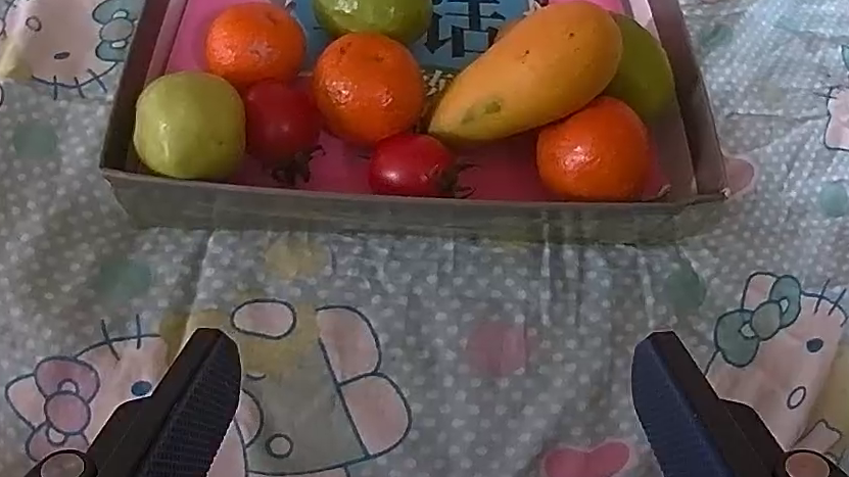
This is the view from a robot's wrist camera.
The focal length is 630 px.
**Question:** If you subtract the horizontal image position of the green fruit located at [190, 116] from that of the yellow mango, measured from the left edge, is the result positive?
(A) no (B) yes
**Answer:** B

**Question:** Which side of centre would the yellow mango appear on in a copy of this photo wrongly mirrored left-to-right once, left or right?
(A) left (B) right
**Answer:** A

